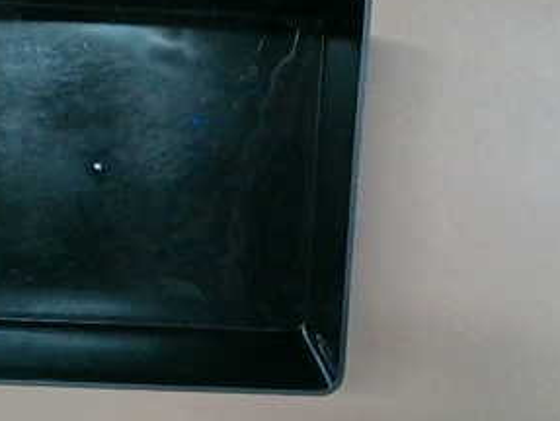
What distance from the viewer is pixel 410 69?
0.533 m

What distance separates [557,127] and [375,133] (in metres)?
0.129

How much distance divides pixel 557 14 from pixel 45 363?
41.5 cm

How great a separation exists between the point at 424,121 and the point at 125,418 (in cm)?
30.3

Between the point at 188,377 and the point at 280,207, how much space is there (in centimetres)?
14.2

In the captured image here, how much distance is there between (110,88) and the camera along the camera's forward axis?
51.1cm

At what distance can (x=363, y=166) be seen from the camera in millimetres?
539

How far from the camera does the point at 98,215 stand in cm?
52.1

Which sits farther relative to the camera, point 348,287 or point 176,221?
point 176,221

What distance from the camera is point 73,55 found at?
0.505 metres

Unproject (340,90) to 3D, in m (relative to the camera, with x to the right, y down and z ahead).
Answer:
(0.038, -0.076, 0.486)

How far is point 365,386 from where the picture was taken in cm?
55.9

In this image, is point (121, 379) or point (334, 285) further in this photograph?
point (334, 285)

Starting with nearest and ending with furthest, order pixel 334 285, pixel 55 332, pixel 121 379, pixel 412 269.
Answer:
pixel 121 379 < pixel 334 285 < pixel 55 332 < pixel 412 269

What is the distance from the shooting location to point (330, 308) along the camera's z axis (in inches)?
18.87

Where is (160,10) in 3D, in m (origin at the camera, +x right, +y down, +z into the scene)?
(-0.080, -0.134, 0.505)

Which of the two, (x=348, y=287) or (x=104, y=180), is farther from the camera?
(x=104, y=180)

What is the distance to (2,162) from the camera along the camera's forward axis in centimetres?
51.0

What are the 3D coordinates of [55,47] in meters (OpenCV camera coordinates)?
(-0.152, -0.110, 0.504)

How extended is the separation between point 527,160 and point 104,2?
313 mm

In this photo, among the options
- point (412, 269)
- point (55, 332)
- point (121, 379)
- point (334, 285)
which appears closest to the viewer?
point (121, 379)

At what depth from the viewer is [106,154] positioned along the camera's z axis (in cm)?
51.7

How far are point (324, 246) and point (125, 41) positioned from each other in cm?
19.2
